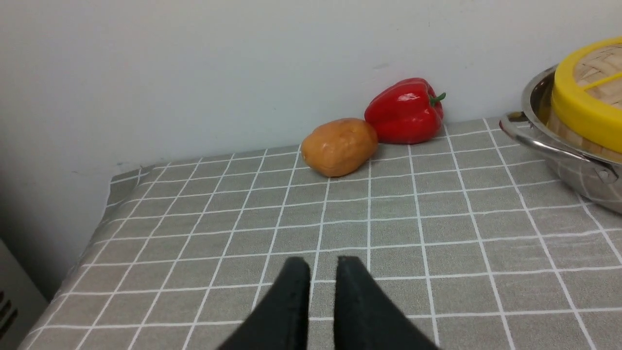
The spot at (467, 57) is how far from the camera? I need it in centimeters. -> 52.4 centimeters
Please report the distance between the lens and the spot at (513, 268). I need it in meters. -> 0.344 meters
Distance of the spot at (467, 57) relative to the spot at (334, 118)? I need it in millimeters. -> 176 millimeters
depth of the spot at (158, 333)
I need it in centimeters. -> 35.6 centimeters
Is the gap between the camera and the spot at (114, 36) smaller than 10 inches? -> No
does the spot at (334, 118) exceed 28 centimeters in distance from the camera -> Yes
